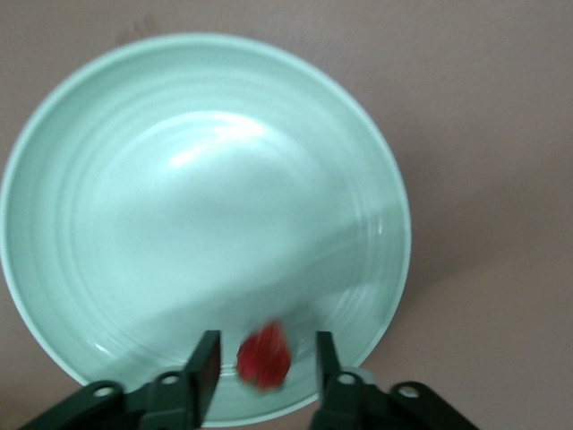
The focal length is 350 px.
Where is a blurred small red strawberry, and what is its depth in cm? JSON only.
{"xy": [264, 357], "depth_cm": 17.7}
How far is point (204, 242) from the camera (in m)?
0.188
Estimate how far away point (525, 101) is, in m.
0.188
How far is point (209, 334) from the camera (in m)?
0.153
